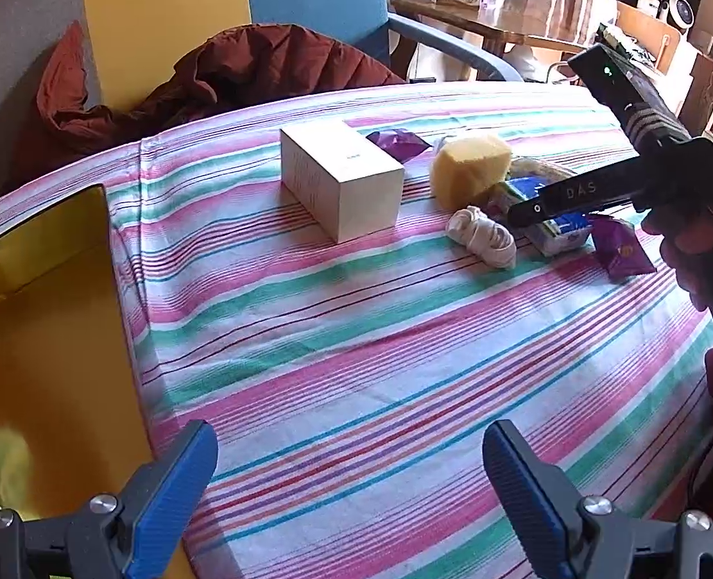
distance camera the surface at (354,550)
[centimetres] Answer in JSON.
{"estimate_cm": 14.3}
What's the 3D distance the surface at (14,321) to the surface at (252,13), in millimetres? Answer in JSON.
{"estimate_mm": 851}
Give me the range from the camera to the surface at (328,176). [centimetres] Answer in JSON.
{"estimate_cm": 24.4}
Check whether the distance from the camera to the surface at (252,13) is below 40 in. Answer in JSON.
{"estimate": true}
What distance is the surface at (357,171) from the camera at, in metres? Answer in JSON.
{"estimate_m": 0.246}
